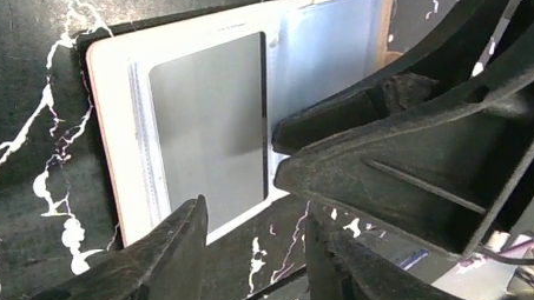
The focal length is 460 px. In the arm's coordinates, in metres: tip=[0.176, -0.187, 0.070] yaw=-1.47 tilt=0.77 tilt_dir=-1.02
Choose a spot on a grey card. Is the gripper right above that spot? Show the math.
Grey card: at (209, 140)
Spot straight below the gripper: (178, 151)
Offset right in the image ≈ 0.014 m
Offset up in the image ≈ 0.000 m
Image right, in the arm's axes = (cos(yaw), sin(yaw)) = (cos(-1.47), sin(-1.47)) = (0.101, -0.995)
Image up, in the arm's axes = (-sin(yaw), cos(yaw)) = (0.995, 0.101)
Move = offset right × image right + offset up × image up = 0.014 × (0.101, -0.995) + 0.000 × (0.995, 0.101) = (0.001, -0.014) m
Goal = tip + move = (0.176, -0.187) + (0.001, -0.014) = (0.177, -0.201) m
Distance to move = √(0.001² + (-0.014)²) = 0.014 m
Lined up (within 0.02 m)? 0.014 < 0.02, so yes
